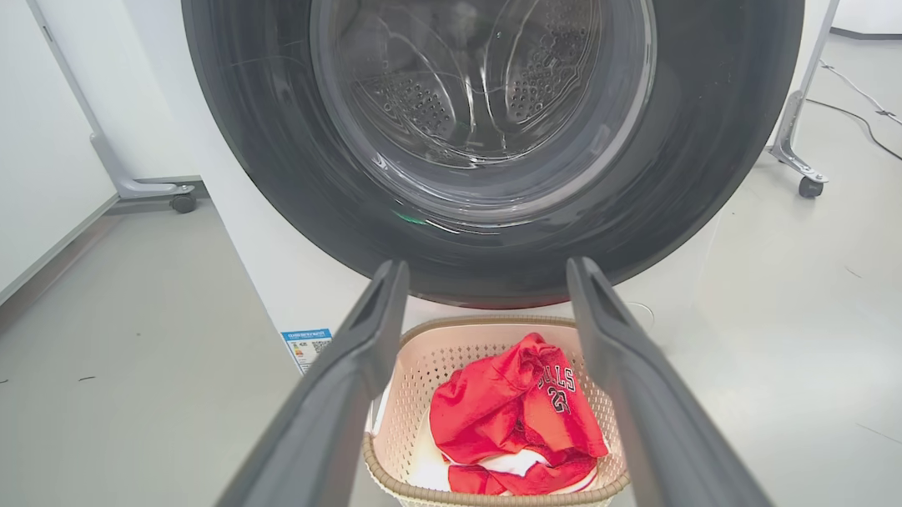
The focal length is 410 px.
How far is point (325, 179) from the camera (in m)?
0.392
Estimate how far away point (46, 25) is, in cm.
78.0
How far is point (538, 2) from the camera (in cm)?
36.3
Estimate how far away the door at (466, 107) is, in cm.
32.5
